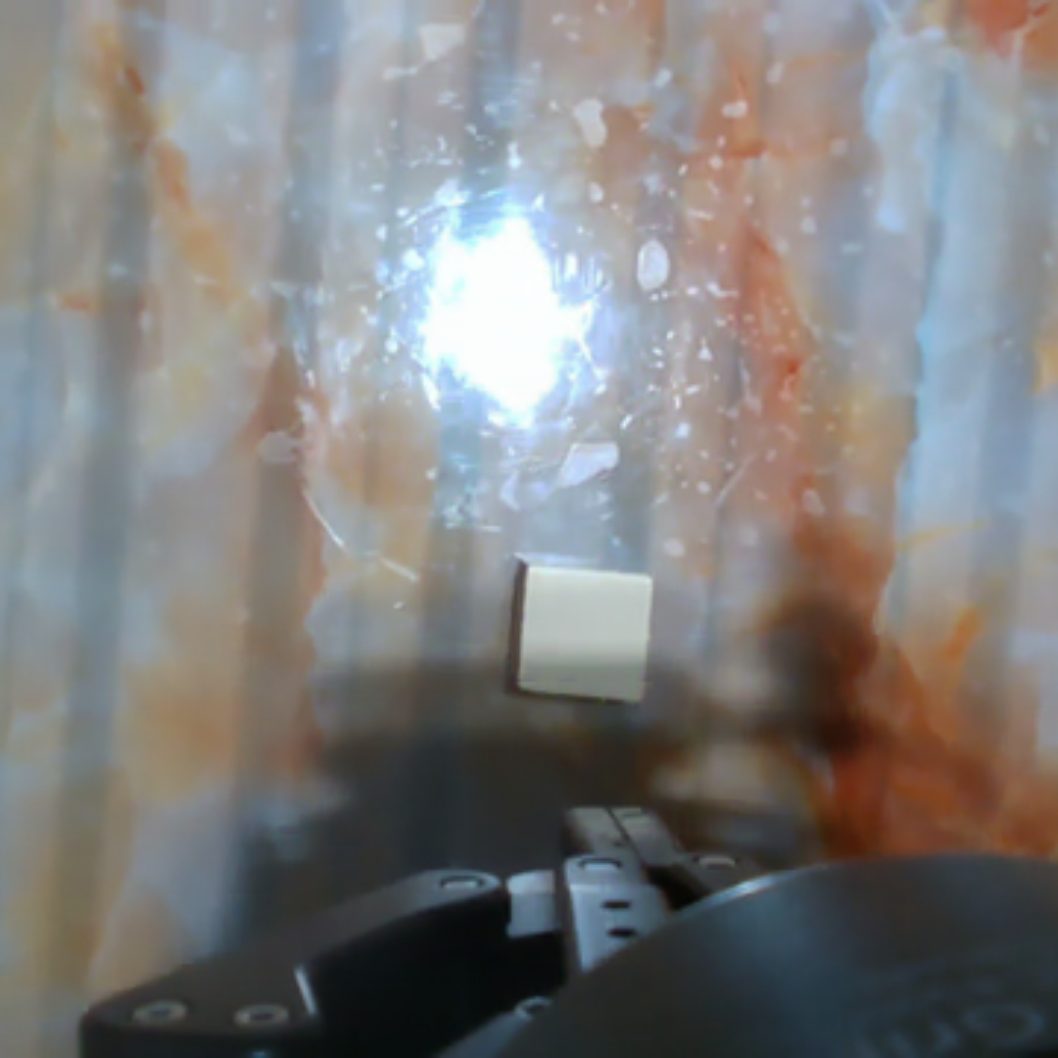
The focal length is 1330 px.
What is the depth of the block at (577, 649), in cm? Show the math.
Actual span ~ 3.0 cm
Edge pixels: (574, 696), (583, 567)
Span in pixels = sqrt((583 - 574)**2 + (696 - 567)**2) = 129 px
Distance from the camera = focal length * actual span / span in pixels = 1330 * 3.0 / 129 = 30.9 cm
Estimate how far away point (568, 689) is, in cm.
31.3
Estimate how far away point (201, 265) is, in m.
0.342
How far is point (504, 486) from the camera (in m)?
0.341
